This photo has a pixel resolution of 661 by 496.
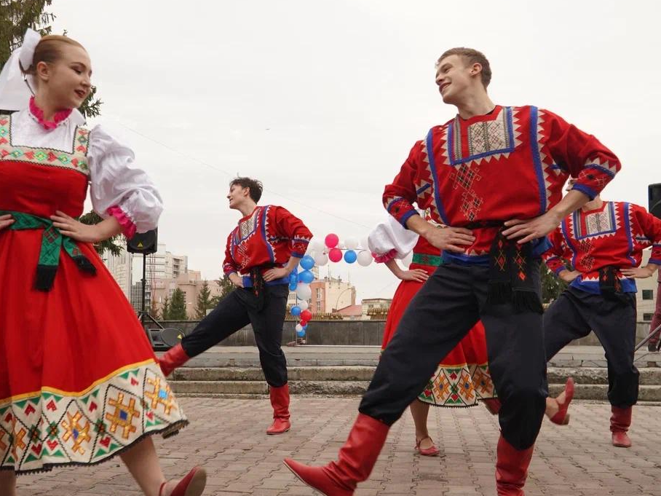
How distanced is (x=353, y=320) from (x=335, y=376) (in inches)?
491

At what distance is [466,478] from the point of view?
4735mm

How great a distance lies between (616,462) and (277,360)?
9.29 feet

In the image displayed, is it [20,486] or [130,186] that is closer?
[130,186]

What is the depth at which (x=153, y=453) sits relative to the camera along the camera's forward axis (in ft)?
10.3

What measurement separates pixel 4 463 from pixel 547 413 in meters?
3.75

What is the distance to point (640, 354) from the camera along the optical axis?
12.3m

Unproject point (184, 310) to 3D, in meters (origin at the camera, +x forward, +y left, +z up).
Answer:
(75.83, 13.95, -5.98)

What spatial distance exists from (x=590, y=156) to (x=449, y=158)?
0.62 meters

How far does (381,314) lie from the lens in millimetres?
28761

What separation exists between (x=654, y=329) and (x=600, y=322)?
6.81 m

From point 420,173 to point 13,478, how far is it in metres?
2.34

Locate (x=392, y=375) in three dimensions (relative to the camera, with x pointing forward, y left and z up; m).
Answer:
(3.67, -0.28, -0.58)

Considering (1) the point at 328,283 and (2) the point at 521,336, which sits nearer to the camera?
(2) the point at 521,336

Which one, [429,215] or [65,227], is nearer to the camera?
[65,227]

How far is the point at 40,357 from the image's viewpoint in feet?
9.85

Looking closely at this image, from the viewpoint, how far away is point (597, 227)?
6334 mm

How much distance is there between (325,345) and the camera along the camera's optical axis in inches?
820

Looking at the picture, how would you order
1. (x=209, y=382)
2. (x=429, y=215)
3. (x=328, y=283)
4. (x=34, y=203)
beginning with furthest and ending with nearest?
(x=328, y=283) → (x=209, y=382) → (x=429, y=215) → (x=34, y=203)

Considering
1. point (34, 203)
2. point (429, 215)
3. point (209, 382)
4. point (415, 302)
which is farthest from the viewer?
point (209, 382)

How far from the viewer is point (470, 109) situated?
154 inches

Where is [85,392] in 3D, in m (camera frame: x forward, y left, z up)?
(2.98, 0.93, -0.55)

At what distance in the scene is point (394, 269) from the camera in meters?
5.95
